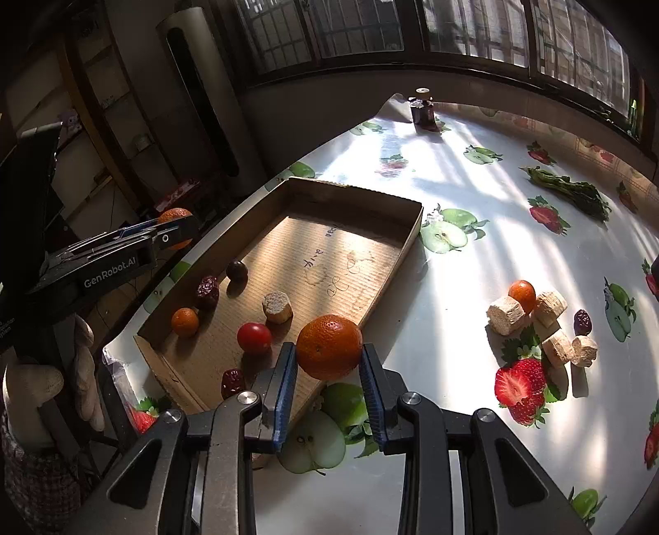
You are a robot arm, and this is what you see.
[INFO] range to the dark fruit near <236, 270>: 0.276 metres
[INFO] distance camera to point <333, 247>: 0.287 metres
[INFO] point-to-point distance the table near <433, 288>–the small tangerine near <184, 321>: 0.259 metres
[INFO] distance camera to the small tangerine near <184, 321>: 0.240 metres
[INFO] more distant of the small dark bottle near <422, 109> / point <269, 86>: point <269, 86>
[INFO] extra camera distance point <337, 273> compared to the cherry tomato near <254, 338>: 0.055 metres
